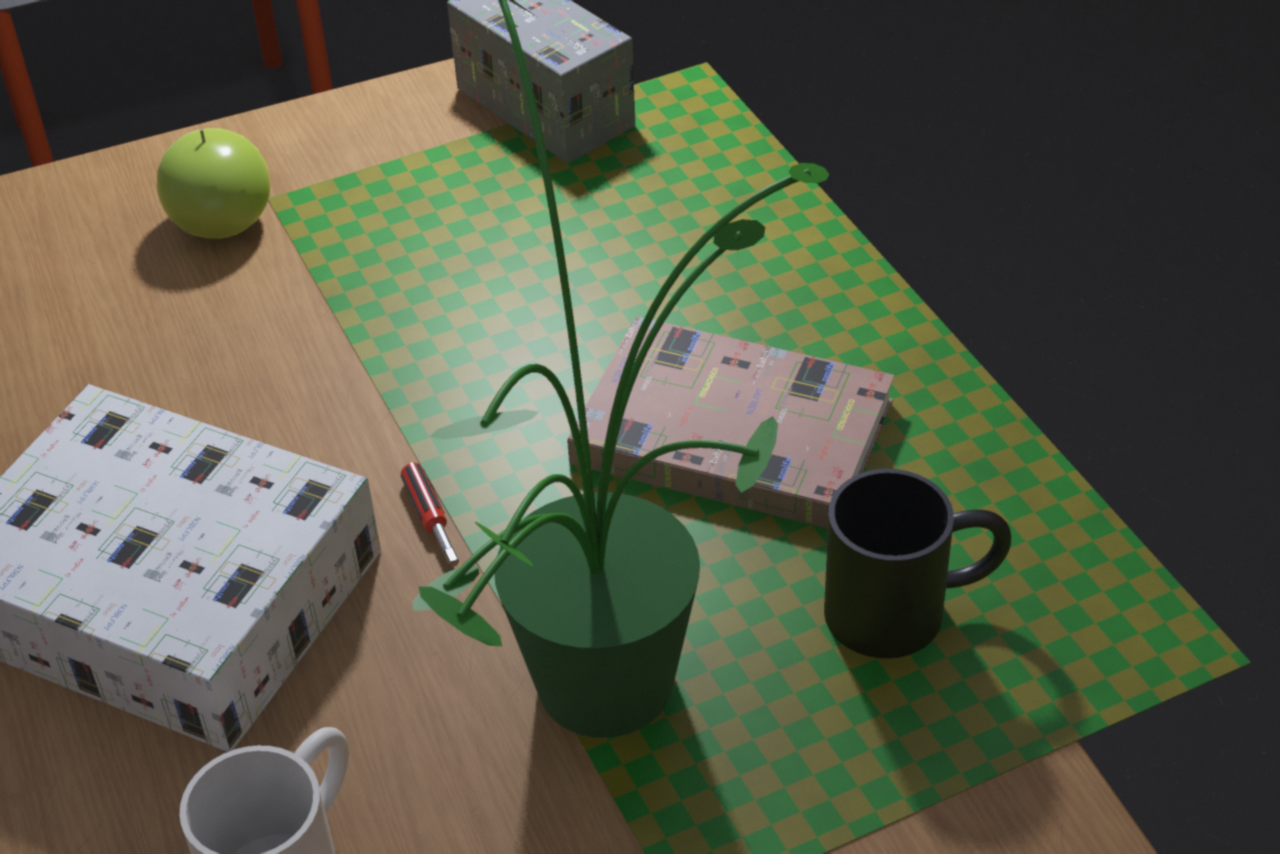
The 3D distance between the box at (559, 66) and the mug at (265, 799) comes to 0.591 m.
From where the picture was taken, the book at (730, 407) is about 1.226 m away.
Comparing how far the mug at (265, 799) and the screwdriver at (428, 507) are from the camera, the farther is the screwdriver.
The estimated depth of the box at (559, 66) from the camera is 1.391 m.
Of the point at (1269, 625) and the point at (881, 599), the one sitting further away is the point at (1269, 625).
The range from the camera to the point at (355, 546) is 1.147 m.
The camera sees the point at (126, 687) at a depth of 1.083 m.
